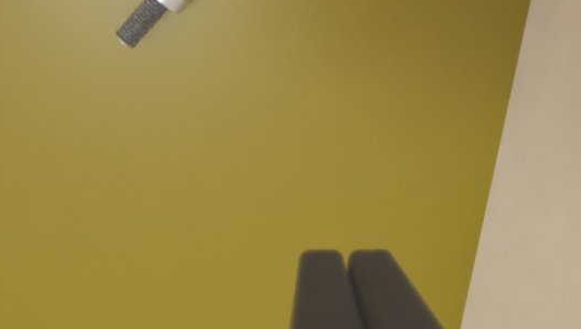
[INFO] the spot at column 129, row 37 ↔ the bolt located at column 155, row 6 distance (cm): 1.4
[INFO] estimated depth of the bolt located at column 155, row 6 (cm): 21.3
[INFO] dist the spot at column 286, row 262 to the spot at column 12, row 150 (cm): 11.3
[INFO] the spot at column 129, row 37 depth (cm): 21.7
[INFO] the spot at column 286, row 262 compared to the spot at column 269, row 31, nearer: spot at column 269, row 31
